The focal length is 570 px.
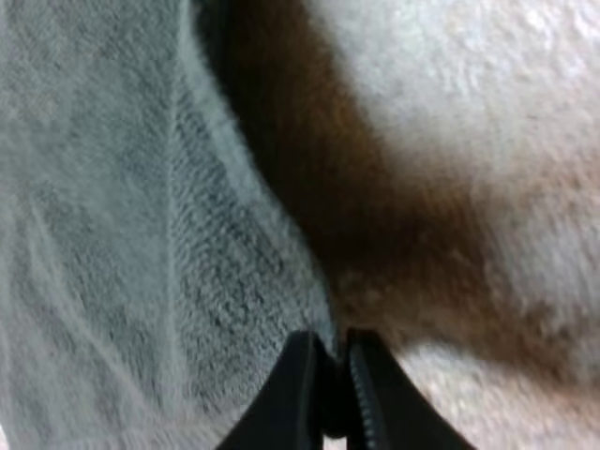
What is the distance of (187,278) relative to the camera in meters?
0.14

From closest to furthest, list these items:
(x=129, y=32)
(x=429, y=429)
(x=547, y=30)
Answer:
(x=429, y=429), (x=547, y=30), (x=129, y=32)

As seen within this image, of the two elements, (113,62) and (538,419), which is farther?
(113,62)

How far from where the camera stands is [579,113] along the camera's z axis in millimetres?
95

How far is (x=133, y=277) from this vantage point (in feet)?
0.56

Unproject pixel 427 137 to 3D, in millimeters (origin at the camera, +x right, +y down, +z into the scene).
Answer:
(23, -18, 108)

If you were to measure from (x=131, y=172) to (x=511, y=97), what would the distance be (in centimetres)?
10.0

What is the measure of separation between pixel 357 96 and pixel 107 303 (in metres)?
0.11

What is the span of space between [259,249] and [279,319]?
0.63 inches

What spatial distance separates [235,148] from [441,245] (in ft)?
0.16

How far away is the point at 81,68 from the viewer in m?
0.15

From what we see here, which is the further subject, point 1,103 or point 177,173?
point 1,103

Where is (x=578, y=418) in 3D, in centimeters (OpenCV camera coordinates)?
(5.3, 3.6, 11.1)

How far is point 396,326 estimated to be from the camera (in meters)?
0.11

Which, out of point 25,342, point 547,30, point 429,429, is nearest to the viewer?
point 429,429

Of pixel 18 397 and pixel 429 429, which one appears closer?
pixel 429 429

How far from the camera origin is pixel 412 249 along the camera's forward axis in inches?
4.73

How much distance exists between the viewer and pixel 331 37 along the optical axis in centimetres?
11.4

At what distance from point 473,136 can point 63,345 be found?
17.2 cm

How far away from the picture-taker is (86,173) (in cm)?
16.9

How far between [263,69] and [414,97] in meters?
0.03

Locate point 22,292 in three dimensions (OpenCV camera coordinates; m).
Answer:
(-0.107, 0.022, 0.218)

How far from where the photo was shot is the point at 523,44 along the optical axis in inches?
3.84
